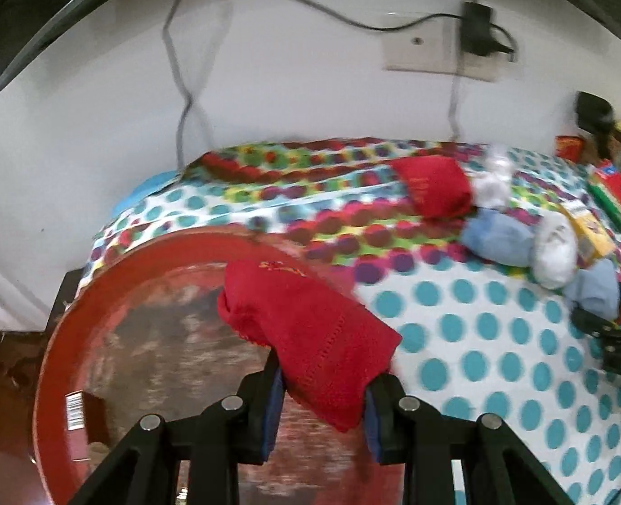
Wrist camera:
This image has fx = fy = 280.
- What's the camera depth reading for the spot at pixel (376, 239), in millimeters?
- Around 256 mm
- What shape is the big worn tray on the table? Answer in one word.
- Round
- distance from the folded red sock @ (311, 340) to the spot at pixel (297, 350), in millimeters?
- Around 7 mm
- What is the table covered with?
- It is covered with a white cloth patterned with colourful dots.
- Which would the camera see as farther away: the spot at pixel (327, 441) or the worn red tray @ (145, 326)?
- The worn red tray @ (145, 326)
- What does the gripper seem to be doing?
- It seems to be moving a folded red sock over the tray, perhaps to sort or put away socks.
